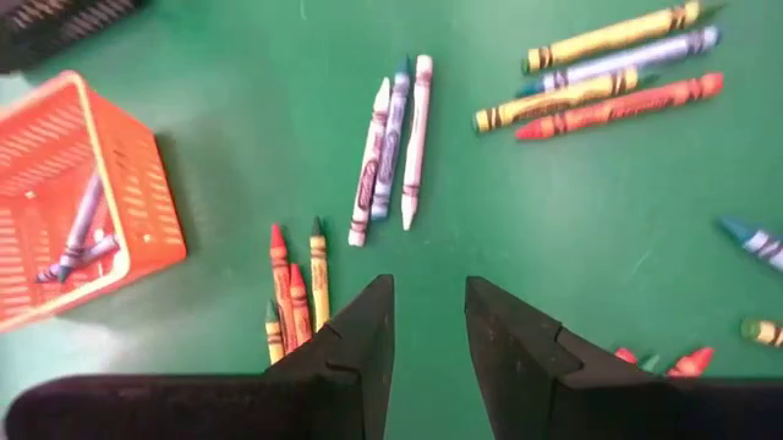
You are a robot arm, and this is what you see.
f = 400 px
1. Pick the one closer to the gripper's fingertips: the orange basket @ (69, 136) or the yellow-green crayon @ (534, 105)?
the yellow-green crayon
2. If the gripper's fingertips can travel only 130 millimetres, is the black basket @ (44, 25) out of reach? Reply YES or NO.
YES
3. Horizontally, is the orange crayon @ (278, 252) on the left of the gripper? Reply YES or NO.
YES
4. Should the robot move its gripper left or right to get away from the red crayon @ (680, 92)?
left
5. Down or up in the image: which way moves the gripper away from the red crayon @ (680, 92)?
down
6. With the orange crayon @ (278, 252) as the fixed target, is the black basket @ (44, 25) moved down or up in the image?
down
